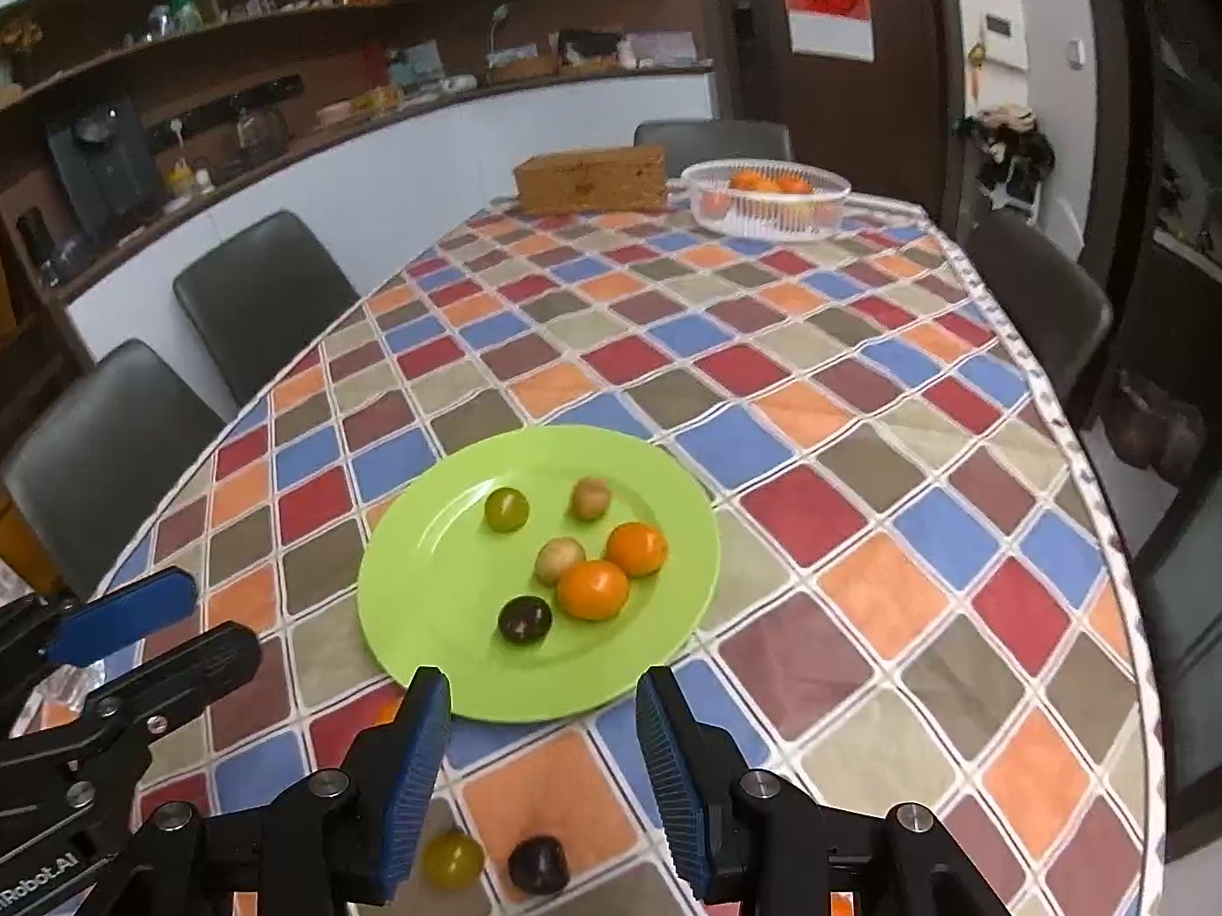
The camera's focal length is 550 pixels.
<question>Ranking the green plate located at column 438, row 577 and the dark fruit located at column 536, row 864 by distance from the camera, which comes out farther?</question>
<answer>green plate</answer>
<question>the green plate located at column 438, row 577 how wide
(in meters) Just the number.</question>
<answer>0.219</answer>
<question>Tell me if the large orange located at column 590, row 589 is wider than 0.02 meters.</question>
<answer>yes</answer>
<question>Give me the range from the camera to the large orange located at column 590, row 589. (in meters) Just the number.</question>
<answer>0.287</answer>
